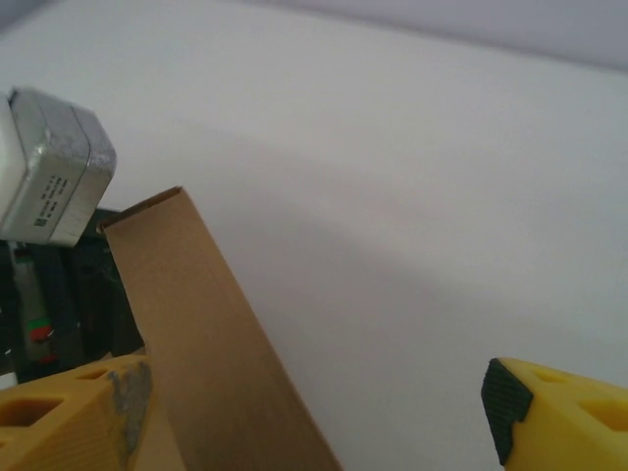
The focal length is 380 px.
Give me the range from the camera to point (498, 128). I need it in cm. 36.0 centimeters
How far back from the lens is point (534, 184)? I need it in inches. 12.6 inches
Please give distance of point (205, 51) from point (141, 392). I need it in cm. 47.7 centimeters
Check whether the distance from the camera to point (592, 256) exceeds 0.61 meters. no
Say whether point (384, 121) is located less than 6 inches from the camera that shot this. no
